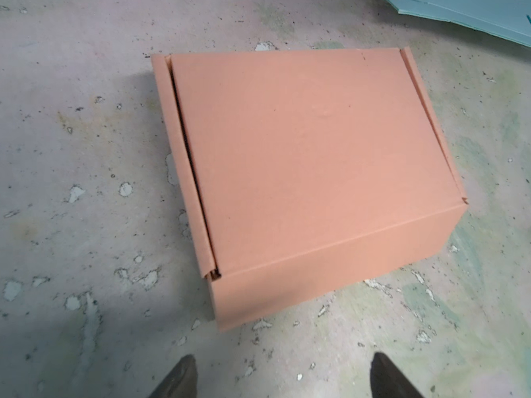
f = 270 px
Tell me which way, left or right, the TCP should go for the whole box at 306,174.
Right.

Vertical offset of the whole box at 306,174 w.r.t. gripper axis, tool frame.
Up 4cm.

gripper pushed 10cm where it points... still short of the whole box at 306,174?
No.

